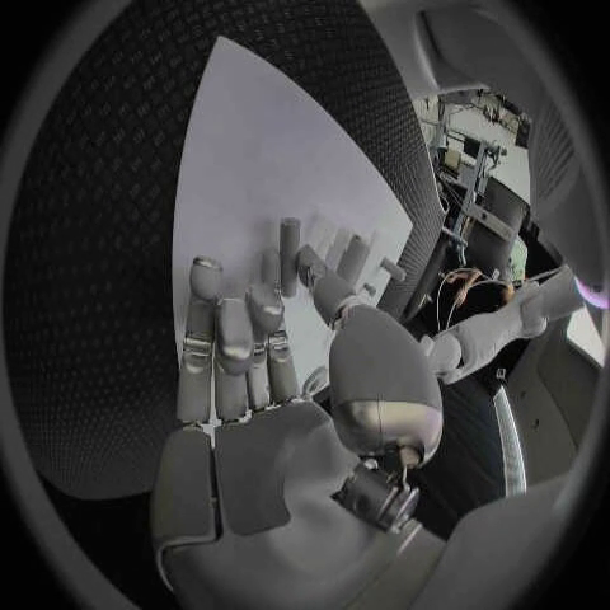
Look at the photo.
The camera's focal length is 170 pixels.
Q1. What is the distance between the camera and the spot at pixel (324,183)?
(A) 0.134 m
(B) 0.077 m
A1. (A) 0.134 m

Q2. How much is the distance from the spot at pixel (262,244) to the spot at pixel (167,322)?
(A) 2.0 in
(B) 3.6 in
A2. (B) 3.6 in

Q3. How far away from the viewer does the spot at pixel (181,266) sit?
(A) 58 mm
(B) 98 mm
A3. (B) 98 mm

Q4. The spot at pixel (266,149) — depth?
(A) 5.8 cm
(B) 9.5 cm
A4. (B) 9.5 cm

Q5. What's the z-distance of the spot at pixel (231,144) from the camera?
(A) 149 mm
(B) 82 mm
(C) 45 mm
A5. (B) 82 mm

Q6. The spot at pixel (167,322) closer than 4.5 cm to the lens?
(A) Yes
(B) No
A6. (B) No

